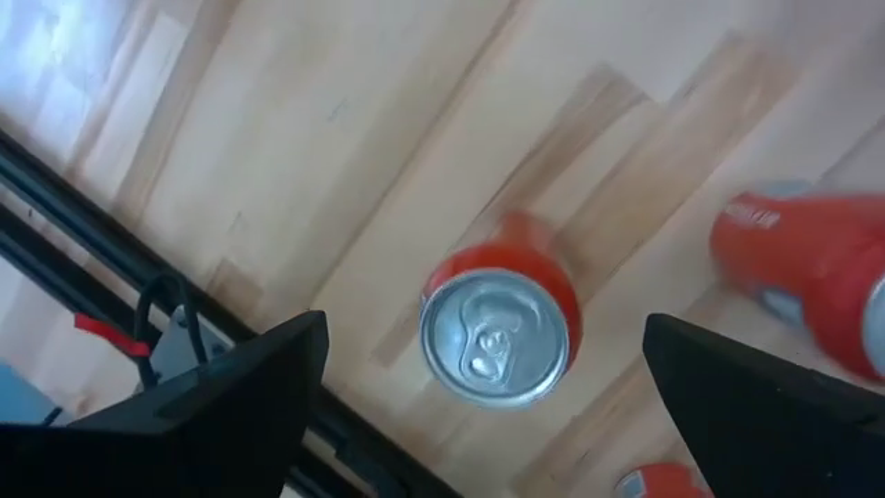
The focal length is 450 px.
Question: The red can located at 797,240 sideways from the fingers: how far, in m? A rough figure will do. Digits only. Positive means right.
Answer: 0.12

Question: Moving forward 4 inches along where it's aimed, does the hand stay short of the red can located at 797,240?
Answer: nope

